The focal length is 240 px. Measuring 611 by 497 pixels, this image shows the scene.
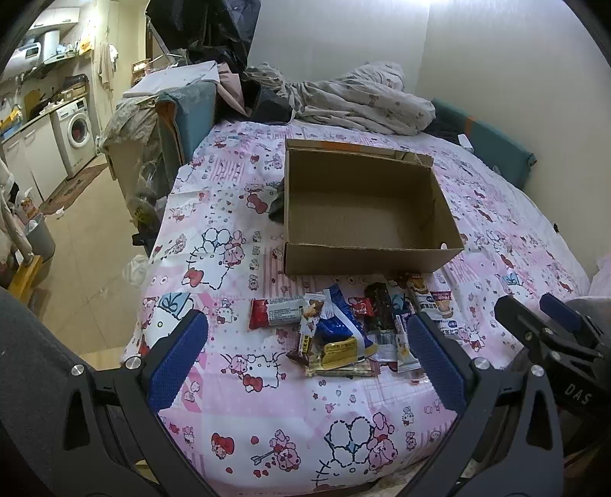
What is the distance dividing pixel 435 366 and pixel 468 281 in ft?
1.28

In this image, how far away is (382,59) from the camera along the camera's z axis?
51.68 inches

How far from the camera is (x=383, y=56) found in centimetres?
129.5

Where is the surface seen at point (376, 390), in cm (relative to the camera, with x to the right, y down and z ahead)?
(8.3, 17.4, 23.5)

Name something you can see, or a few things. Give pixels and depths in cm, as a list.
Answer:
- empty cardboard box [359,207]: 45.3 cm
- bedsheet [267,413]: 20.5 cm

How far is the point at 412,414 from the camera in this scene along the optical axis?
0.21m

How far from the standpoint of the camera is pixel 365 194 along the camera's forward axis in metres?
0.47

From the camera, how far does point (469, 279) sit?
374 mm

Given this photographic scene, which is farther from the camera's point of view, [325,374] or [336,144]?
[336,144]

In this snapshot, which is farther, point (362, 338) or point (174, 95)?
point (174, 95)

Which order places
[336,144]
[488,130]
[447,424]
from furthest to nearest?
[488,130] → [336,144] → [447,424]

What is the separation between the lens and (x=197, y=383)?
0.22 m

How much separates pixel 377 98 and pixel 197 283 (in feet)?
3.63

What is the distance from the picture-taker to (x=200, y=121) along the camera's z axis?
0.62m

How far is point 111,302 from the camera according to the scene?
731 mm

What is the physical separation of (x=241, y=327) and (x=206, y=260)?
131mm

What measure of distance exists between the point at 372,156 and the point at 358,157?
2.6 centimetres

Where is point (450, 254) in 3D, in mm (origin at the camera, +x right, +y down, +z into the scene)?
(228, 15, 325)
